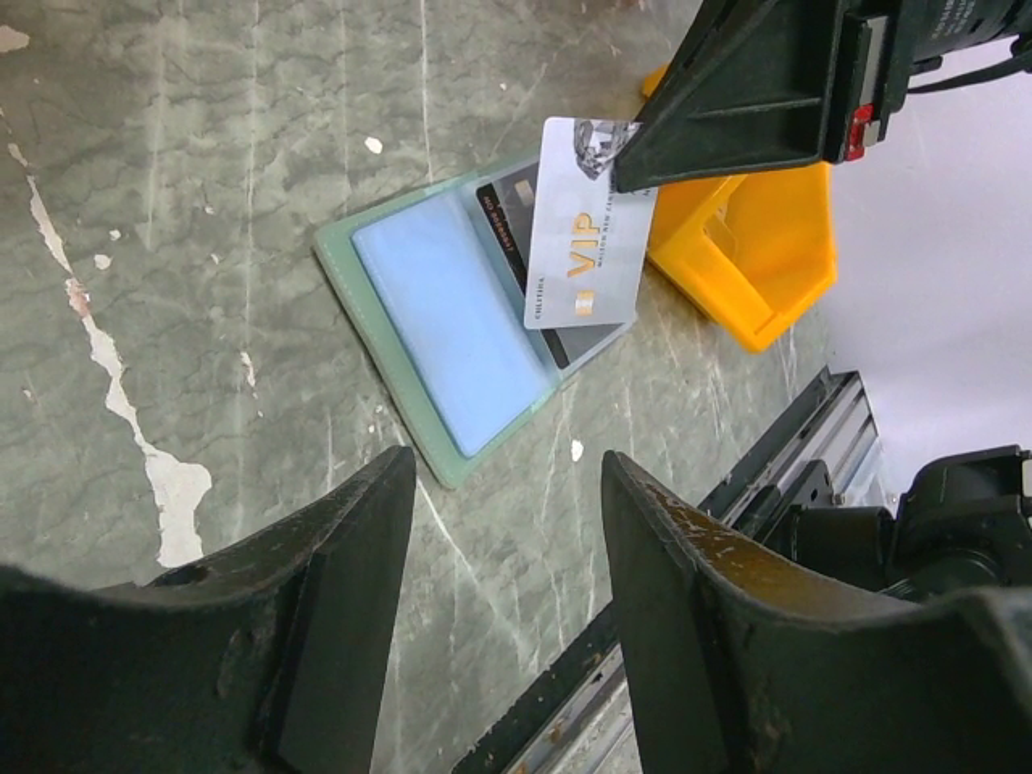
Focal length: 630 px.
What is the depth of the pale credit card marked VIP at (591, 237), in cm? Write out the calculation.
Actual span ~ 8.4 cm
Endpoints: (584, 326), (601, 122)
Span in the image = sqrt((601 - 584)**2 + (326 - 122)**2) = 205 px
Distance = focal length * actual span / span in the image = 630 * 8.4 / 205 = 25.8 cm
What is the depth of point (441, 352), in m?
0.24
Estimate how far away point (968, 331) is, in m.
0.59
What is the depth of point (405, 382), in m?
0.23
